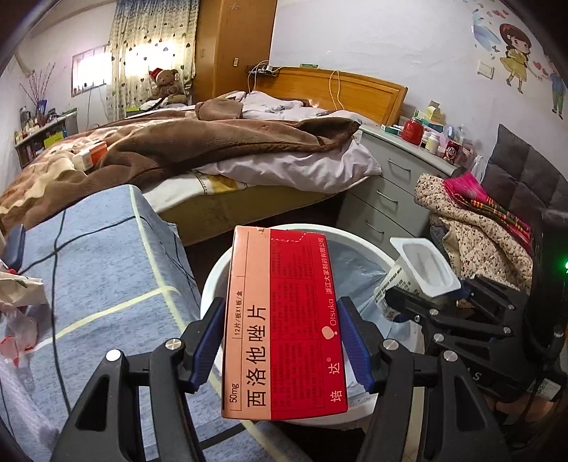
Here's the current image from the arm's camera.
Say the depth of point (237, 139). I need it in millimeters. ~586 millimeters
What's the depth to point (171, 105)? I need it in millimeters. ~1679 millimeters
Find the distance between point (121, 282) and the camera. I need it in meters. ~0.195 meters
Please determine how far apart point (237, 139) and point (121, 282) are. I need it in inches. ~20.9 inches
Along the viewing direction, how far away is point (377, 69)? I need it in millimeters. ~890 millimeters
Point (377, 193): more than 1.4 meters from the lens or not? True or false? false
